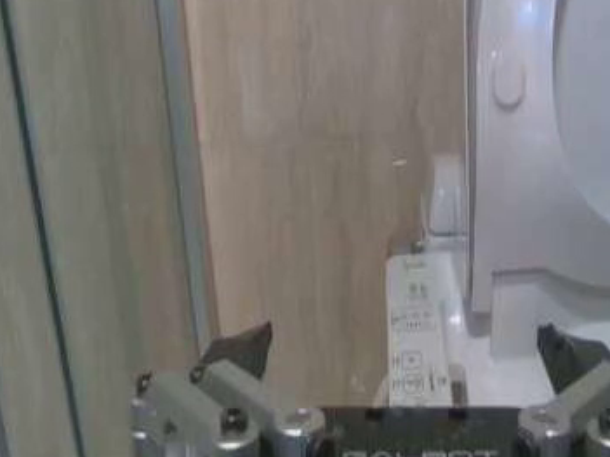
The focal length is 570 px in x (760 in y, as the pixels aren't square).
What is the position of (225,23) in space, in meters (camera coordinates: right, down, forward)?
(-0.131, -0.254, 0.931)

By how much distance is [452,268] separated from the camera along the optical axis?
2.282 feet

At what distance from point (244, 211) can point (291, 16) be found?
0.868 ft

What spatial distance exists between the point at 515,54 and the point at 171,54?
22.79 inches

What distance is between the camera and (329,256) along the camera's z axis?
0.996 m

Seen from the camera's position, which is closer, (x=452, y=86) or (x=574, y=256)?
(x=574, y=256)

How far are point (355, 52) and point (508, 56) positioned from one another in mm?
405

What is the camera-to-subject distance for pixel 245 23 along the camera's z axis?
0.925 m

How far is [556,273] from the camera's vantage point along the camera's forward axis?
583 mm

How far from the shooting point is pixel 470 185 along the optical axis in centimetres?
56.8

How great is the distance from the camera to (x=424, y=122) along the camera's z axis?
35.96 inches

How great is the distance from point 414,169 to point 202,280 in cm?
39.2

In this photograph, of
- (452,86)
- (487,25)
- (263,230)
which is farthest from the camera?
(263,230)

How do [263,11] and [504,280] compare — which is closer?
[504,280]

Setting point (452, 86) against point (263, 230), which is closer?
point (452, 86)

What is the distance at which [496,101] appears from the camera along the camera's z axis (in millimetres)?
535

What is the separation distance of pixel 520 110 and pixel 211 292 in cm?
65.0

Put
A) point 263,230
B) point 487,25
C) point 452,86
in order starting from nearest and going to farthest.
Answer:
point 487,25, point 452,86, point 263,230

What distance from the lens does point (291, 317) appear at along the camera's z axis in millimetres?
1034

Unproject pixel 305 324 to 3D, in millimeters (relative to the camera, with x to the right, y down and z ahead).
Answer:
(1, 126, 1033)

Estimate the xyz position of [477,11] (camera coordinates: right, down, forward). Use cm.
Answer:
(17.3, -16.5, 54.3)

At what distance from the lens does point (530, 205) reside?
557 mm

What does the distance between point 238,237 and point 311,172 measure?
0.517 feet
